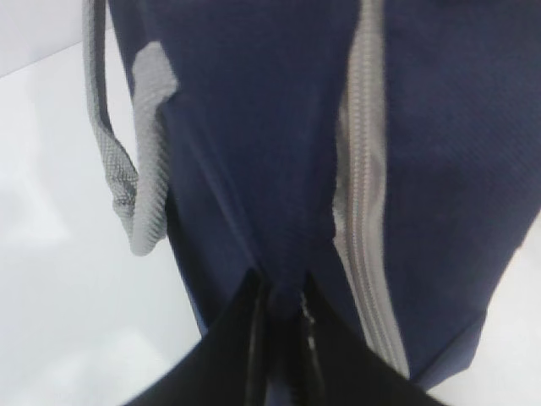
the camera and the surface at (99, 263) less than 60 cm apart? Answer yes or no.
yes
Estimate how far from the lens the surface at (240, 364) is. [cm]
7.2
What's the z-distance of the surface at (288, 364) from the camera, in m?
0.099
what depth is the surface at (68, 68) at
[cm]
38.9
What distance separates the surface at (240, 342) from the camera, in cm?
7.9
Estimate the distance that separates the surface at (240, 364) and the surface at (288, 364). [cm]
3.1
